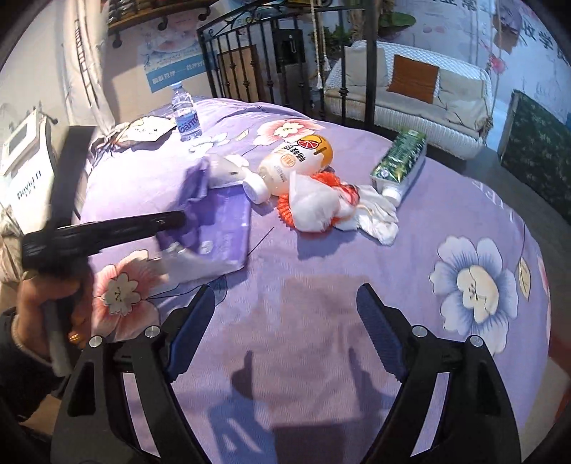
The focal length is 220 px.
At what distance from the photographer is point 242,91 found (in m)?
1.131

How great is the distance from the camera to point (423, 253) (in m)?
0.211

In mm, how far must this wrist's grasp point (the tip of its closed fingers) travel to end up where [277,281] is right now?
91

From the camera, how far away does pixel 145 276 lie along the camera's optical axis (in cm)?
22.7

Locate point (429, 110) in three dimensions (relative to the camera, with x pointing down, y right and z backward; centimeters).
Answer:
(-71.8, 85.1, -95.1)

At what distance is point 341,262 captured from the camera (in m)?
0.225

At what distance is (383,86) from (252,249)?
1709mm

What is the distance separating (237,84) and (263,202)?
1.221m

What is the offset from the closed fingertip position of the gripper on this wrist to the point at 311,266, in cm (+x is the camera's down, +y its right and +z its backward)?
(0.0, 2.4, -9.7)

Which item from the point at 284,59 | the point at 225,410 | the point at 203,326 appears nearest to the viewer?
the point at 203,326

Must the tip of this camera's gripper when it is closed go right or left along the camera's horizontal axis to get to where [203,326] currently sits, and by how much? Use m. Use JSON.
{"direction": "left", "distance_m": 0.042}

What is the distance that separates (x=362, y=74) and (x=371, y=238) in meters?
1.591

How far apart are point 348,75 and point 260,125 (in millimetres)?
1286

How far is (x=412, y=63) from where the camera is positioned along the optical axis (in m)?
1.022

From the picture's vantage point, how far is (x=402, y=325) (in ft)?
0.250

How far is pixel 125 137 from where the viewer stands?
1.785 feet

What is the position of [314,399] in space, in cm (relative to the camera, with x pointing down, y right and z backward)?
(13.2, 2.2, -13.5)

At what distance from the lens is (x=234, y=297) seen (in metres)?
0.209

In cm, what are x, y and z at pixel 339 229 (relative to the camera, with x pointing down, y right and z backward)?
(-0.2, 6.3, -25.5)

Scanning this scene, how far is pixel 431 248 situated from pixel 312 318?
0.511ft

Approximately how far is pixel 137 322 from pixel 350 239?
0.850ft

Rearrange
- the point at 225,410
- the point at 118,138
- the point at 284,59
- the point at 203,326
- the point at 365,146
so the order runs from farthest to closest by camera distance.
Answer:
the point at 284,59 > the point at 118,138 > the point at 365,146 > the point at 225,410 > the point at 203,326

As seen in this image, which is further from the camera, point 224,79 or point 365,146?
point 224,79

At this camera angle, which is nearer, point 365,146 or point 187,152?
point 365,146

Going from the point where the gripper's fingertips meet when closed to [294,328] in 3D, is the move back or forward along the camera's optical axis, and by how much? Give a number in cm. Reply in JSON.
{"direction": "forward", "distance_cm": 5.3}

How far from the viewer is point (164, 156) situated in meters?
0.489

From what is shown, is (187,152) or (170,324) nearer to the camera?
(170,324)
